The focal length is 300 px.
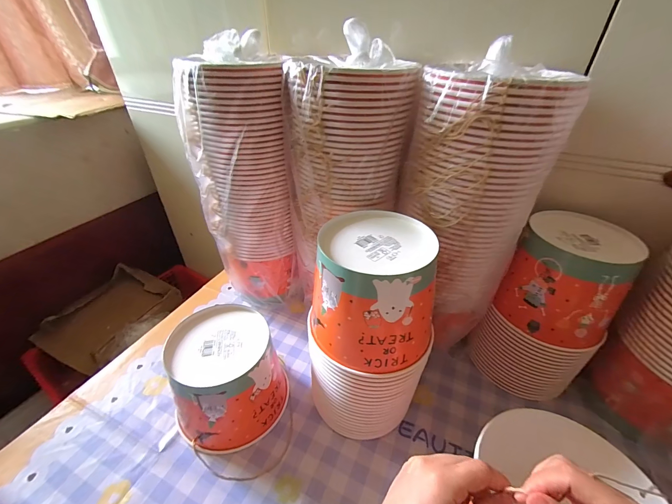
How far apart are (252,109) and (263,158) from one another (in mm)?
67

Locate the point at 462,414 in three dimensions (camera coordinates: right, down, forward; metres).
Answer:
(0.193, 0.249, 0.460)

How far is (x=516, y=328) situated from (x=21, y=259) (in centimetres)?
99.8

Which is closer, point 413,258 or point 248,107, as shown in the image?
point 413,258

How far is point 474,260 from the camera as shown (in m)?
0.390

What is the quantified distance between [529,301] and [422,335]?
0.187 meters

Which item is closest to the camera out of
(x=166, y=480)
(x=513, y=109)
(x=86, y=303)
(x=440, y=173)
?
(x=513, y=109)

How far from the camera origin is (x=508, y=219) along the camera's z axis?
1.165ft

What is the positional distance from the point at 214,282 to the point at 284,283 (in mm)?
195

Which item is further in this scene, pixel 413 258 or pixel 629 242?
pixel 629 242

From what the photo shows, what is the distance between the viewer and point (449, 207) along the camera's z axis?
355 millimetres

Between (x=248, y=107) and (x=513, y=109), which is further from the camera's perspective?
(x=248, y=107)

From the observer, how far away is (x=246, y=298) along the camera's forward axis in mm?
637

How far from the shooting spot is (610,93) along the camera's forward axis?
18.12 inches

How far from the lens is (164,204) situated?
3.301ft

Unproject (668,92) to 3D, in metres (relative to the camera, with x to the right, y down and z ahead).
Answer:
(0.458, -0.220, 0.414)

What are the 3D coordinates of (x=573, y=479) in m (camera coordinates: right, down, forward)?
(0.160, 0.153, 0.203)

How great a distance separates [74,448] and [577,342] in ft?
2.269

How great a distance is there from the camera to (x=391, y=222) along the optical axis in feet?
1.223

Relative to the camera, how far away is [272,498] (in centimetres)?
37.2

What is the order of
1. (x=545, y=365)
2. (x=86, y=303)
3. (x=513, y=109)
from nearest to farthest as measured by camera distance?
(x=513, y=109), (x=545, y=365), (x=86, y=303)

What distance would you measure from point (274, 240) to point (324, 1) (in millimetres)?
477

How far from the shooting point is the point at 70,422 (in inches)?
16.88
